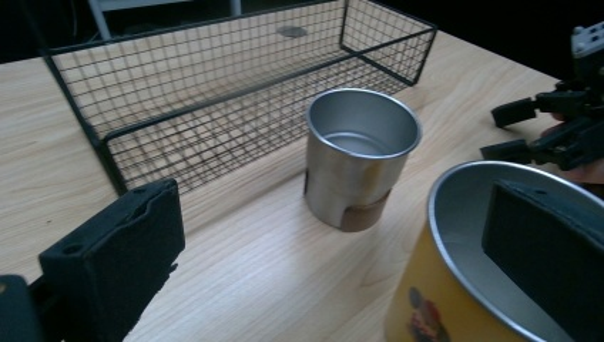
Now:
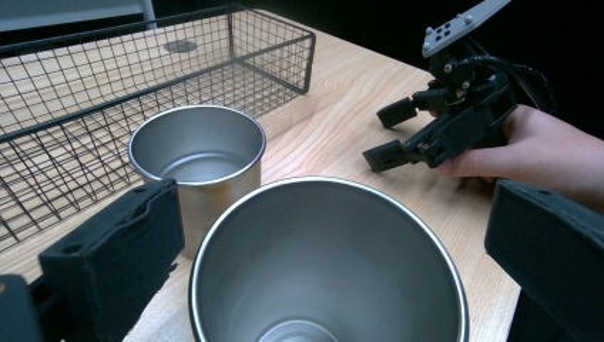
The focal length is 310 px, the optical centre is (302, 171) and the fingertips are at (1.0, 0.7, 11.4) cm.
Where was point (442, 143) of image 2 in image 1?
[583, 146]
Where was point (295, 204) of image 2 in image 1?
[476, 187]
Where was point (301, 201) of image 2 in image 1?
[480, 184]
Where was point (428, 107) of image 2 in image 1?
[552, 109]
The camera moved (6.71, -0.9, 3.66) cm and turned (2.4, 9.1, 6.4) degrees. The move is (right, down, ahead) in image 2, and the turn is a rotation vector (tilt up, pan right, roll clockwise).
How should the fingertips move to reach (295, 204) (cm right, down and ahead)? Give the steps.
Same point in image 1: (476, 187)
Lens distortion: small
Corrected for the turn = (476, 187) rotated by (-2.4, -9.1, -6.4) degrees = (418, 183)
Disparity in x = 418 - 295 = 123 px
Pixels from centre = 418 - 302 = 116 px
Depth = (focal length * move right - pixels from centre * move ahead) / disparity = (310 * 6.71 - 116 * 3.66) / 123 = (2080.1 - 424.56) / 123 = 1655.54 / 123 = 13.5 cm
Right of the camera = (x - centre x) * depth / focal length = (295 - 302) * 13.5 / 310 = -0.3 cm
Down from the camera = (y - centre y) * depth / focal length = (204 - 171) * 13.5 / 310 = 1.4 cm
Offset = (right, down, depth) - fingertips = (-0.3, 1.4, 13.5) - (1.0, 0.7, 11.4) = (-1.3, 0.7, 2.1) cm
If I closed now, would that point be between the fingertips? no
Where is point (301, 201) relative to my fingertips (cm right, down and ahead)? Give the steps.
Same point in image 1: (480, 184)
Lens distortion: small
Corrected for the turn = (480, 184) rotated by (-2.4, -9.1, -6.4) degrees = (421, 180)
Disparity in x = 421 - 301 = 120 px
Pixels from centre = 421 - 302 = 119 px
Depth = (focal length * move right - pixels from centre * move ahead) / disparity = (310 * 6.71 - 119 * 3.66) / 120 = (2080.1 - 435.54) / 120 = 1644.56 / 120 = 13.7 cm
Right of the camera = (x - centre x) * depth / focal length = (301 - 302) * 13.7 / 310 = 0.0 cm
Down from the camera = (y - centre y) * depth / focal length = (201 - 171) * 13.7 / 310 = 1.3 cm
Offset = (right, down, depth) - fingertips = (0.0, 1.3, 13.7) - (1.0, 0.7, 11.4) = (-1.0, 0.6, 2.3) cm
If I closed now, would that point be between the fingertips? no
